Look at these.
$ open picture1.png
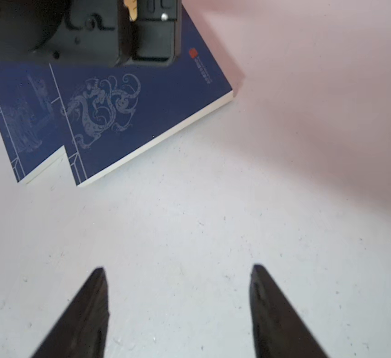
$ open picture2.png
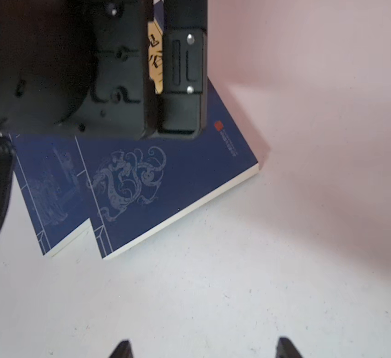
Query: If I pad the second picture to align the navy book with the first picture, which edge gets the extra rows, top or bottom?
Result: bottom
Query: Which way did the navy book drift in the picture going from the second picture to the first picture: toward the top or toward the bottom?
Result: toward the top
